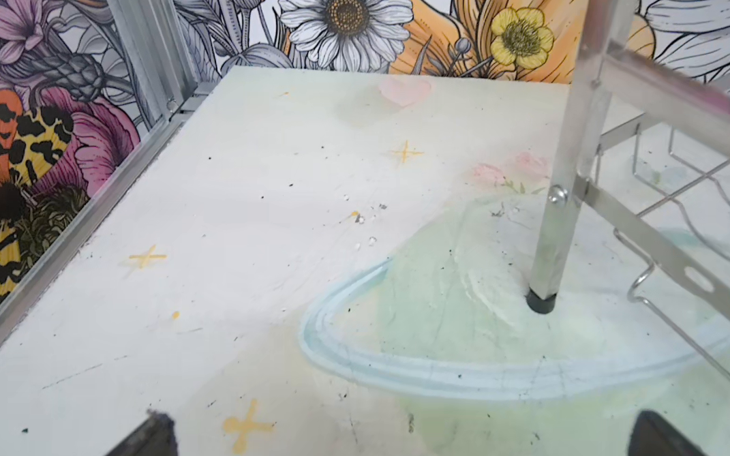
Q1. Is it the spot at column 427, row 20 or the rack leg at column 557, row 225 that's farther from the camera?
A1. The spot at column 427, row 20

Q2. Which one is more distant from the lens: the spot at column 414, row 236 or the spot at column 142, row 34?
A2. The spot at column 142, row 34

Q3. Which of these two is further from the camera: the spot at column 71, row 253, the spot at column 36, row 402?
A3. The spot at column 71, row 253

Q4. Tell me the distance from the camera to the spot at column 583, row 135.
A4. 7.2 inches

Q5. Looking at this photo, what's the depth of the spot at column 720, row 0?
A5. 14.0 inches

